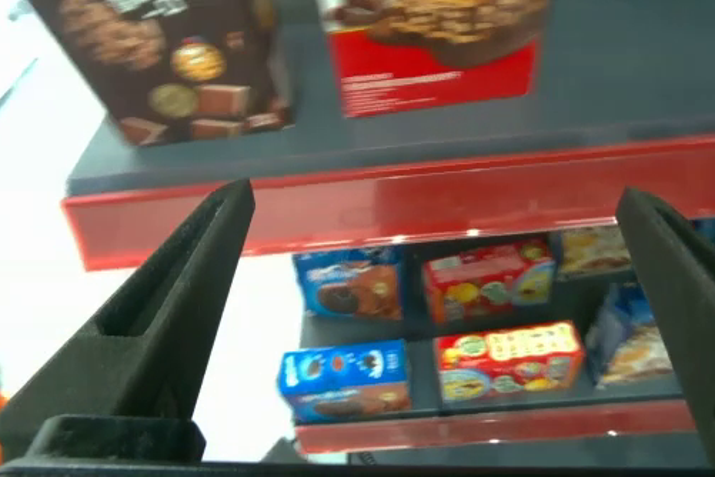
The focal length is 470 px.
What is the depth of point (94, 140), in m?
0.25
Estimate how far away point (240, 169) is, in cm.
23.6
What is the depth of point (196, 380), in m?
0.09
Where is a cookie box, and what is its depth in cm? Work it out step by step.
Pixel: (498, 363)
Endpoints: (439, 369), (582, 353)
Size in the image = sqrt((582 - 439)^2 + (369 - 353)^2) = 144 px
True size ≈ 14.6 cm
Distance = focal length * true size / size in the image = 470 * 14.6 / 144 = 47.7 cm
